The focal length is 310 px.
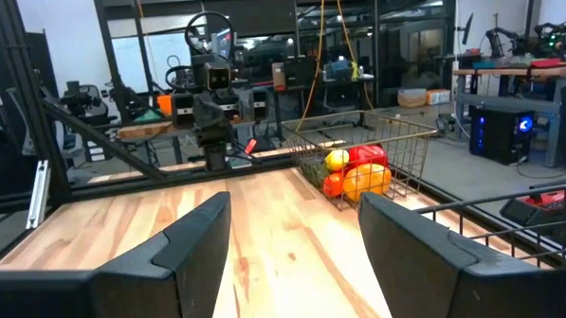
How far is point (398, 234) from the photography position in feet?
0.265

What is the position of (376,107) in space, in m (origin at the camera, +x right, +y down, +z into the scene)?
(1.537, -0.850, 5.098)

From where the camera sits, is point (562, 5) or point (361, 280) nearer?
point (361, 280)

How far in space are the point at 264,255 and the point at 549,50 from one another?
3.805 meters

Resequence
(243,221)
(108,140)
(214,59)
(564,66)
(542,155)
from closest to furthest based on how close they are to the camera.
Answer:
1. (243,221)
2. (214,59)
3. (108,140)
4. (564,66)
5. (542,155)

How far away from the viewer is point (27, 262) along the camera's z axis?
0.463 meters

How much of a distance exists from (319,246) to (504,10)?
4.961 meters

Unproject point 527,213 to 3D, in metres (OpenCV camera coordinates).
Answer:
(1.077, 0.240, 1.379)

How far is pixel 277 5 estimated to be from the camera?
4375 mm

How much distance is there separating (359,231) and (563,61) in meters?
3.259

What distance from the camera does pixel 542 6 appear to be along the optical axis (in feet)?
12.806

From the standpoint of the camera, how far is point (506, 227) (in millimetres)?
420

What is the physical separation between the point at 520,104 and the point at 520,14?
74.22 inches

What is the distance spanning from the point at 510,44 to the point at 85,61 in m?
4.931

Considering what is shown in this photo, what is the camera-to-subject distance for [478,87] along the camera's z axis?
12.007 feet

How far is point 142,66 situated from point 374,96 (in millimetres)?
3476

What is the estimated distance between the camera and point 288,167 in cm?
79.2

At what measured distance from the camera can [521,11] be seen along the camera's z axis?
3939 mm

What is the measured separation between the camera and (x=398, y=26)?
4.859 meters

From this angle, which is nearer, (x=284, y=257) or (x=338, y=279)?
(x=338, y=279)

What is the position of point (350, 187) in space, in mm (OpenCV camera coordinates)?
(119, 51, 552)

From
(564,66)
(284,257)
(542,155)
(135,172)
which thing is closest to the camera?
(284,257)

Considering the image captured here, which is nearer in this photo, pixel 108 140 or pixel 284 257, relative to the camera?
pixel 284 257
